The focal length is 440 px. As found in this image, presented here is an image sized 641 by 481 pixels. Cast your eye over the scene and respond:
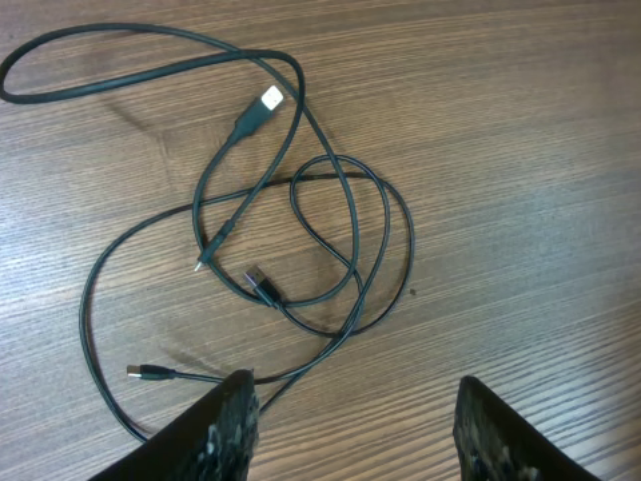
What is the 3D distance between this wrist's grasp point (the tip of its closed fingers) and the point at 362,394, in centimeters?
24.6

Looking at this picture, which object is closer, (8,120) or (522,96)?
(8,120)

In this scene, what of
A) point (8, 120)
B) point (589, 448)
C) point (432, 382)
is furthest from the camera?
point (589, 448)

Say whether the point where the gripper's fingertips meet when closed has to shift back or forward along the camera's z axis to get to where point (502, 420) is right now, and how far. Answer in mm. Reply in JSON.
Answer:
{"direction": "back", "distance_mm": 27}

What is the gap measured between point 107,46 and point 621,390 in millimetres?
493

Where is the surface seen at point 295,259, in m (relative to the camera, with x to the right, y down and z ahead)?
(-0.017, 0.014, 0.319)

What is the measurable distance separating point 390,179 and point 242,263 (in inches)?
4.99

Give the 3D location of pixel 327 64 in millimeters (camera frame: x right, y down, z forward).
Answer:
(6, -131, 324)

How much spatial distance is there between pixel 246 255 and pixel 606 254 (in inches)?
12.14

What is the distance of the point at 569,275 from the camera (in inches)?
13.91

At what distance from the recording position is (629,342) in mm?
362

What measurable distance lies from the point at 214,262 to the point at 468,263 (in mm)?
194

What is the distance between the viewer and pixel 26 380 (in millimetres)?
293

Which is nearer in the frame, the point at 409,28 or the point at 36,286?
the point at 36,286

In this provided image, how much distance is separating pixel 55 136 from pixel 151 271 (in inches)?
4.19

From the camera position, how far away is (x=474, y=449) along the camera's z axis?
7.8 cm

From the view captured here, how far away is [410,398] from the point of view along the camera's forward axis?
0.33m

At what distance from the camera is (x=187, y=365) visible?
307 millimetres

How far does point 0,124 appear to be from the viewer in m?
0.29

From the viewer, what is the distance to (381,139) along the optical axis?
0.33 meters

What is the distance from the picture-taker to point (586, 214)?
0.36 meters

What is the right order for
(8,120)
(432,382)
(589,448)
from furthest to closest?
(589,448)
(432,382)
(8,120)

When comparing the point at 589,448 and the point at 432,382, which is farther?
the point at 589,448

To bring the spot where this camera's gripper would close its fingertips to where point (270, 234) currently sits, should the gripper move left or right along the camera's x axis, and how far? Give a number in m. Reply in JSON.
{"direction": "left", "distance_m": 0.043}

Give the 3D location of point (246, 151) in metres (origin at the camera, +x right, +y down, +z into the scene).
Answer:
(-0.052, -0.063, 0.315)

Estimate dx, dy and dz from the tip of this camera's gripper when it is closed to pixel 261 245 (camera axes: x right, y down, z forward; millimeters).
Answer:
(-50, -31, 221)

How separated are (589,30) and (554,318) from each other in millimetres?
256
